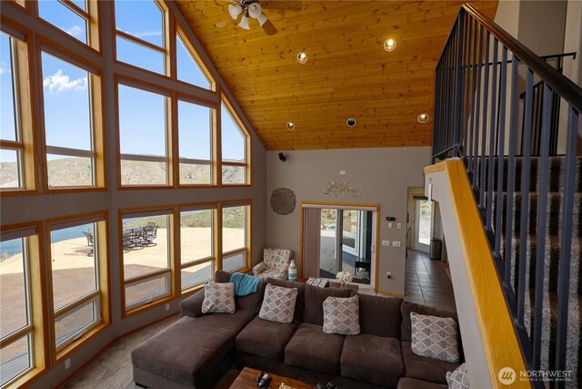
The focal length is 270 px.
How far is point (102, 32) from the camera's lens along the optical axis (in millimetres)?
3799

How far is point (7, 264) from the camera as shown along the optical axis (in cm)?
280

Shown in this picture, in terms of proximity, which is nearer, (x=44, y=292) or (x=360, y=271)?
(x=44, y=292)

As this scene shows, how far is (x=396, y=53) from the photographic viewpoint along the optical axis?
13.9ft

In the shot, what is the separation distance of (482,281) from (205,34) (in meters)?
5.51

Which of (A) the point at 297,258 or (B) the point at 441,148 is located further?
(A) the point at 297,258

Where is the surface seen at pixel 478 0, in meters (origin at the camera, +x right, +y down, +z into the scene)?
(2.51, -2.59, 3.58)

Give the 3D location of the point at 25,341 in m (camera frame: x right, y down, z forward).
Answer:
(-2.97, 1.64, 3.00)

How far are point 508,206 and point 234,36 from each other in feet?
16.1

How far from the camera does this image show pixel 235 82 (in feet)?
18.4

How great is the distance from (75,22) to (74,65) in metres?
0.61

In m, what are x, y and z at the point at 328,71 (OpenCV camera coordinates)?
(0.67, -2.18, 4.75)

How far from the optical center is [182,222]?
509 centimetres

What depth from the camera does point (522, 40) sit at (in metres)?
2.91

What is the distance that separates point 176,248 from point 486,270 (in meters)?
4.84

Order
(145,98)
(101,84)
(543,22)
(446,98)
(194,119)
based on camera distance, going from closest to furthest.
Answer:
(446,98), (543,22), (101,84), (145,98), (194,119)

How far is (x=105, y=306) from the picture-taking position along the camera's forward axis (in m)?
4.00

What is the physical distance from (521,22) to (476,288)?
3439 mm

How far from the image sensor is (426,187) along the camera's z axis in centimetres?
230

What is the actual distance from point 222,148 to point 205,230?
1.84m

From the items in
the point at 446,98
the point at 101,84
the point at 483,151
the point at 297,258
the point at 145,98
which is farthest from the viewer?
the point at 297,258

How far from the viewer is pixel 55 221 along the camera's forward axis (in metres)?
3.14

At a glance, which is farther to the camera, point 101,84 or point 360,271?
point 360,271
